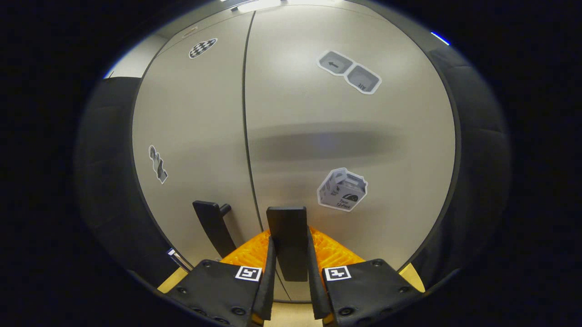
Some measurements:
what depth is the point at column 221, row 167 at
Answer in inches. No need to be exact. 5 inches
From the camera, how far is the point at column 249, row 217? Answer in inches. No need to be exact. 6 inches
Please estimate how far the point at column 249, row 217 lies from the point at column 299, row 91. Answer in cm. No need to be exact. 15 centimetres
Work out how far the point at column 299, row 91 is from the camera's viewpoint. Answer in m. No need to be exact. 0.11 metres
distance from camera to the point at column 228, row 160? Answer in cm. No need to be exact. 13 centimetres
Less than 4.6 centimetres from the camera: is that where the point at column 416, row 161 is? no
